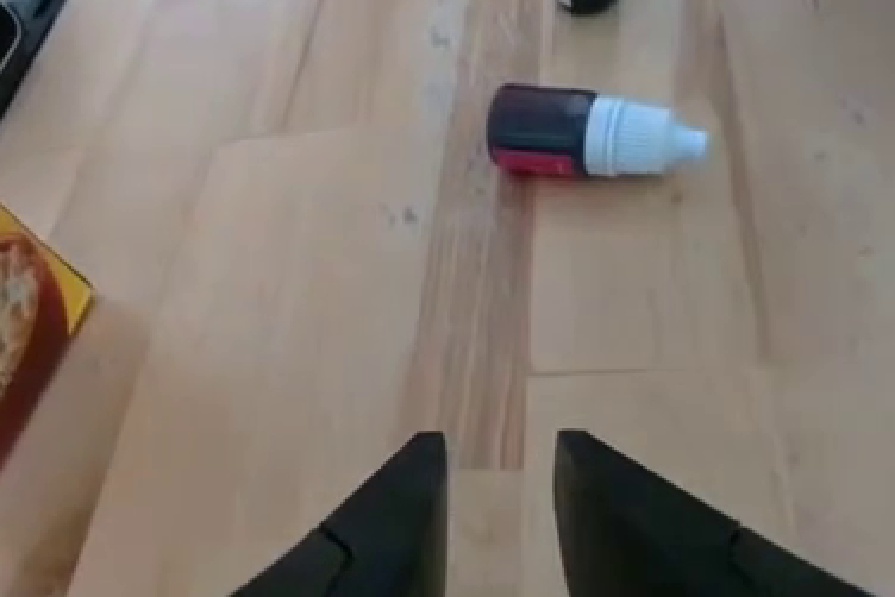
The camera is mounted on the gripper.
[request] Need depth of the white cap at (639, 143) from the camera. Use cm. Round it.
[reply] 17 centimeters
[request] What is the true length of the white cap at (639, 143), not its size in pixels, in cm? Round it.
[reply] 3 centimeters
